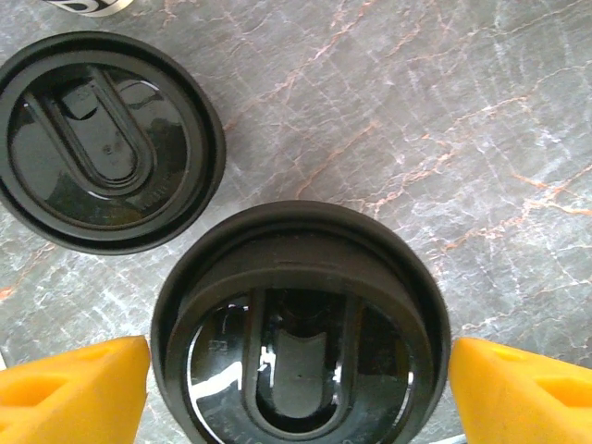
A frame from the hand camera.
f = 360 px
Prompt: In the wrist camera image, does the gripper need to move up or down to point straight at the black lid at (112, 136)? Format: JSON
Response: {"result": "up"}

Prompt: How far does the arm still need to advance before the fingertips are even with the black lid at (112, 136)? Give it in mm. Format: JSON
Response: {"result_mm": 67}

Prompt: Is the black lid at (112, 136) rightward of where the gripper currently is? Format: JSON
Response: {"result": false}

